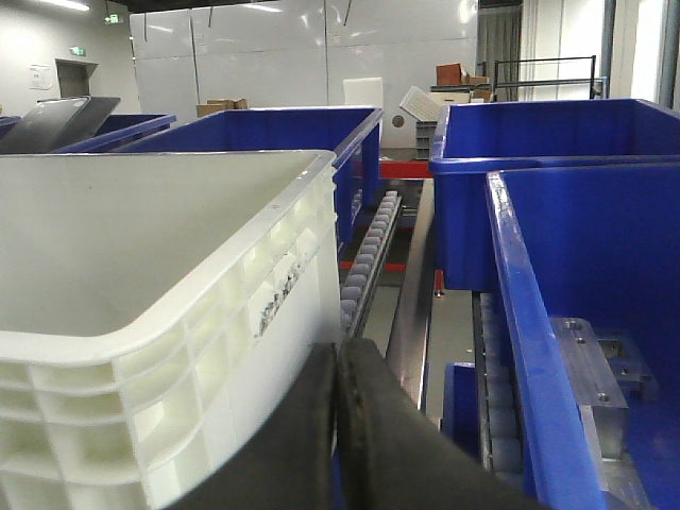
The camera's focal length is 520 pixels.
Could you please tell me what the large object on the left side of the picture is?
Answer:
It is a white plastic bin with a ribbed outer side.
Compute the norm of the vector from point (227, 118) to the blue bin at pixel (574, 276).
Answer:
0.725m
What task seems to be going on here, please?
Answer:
Probably handling or sorting items in bins
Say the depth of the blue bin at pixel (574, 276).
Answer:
0.585m
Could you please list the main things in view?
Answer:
There are plastic bins, roller tracks, a metal rail, some cardboard boxes, tall pale panels and dark gripper fingers.
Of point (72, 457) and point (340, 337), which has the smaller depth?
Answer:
point (72, 457)
